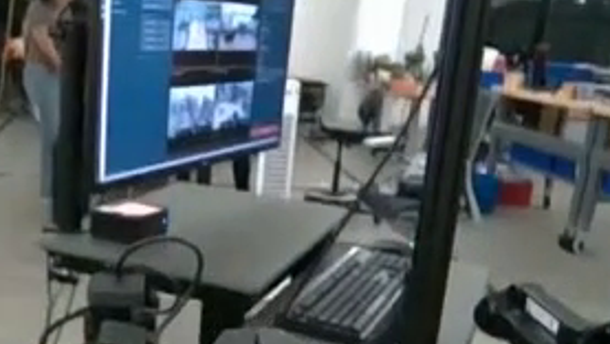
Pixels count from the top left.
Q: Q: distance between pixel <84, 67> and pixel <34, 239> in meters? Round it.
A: 3.3
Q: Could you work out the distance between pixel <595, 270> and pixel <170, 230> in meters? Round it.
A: 3.9
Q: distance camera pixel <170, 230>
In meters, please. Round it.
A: 1.4
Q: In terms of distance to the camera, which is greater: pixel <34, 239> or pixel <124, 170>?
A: pixel <34, 239>
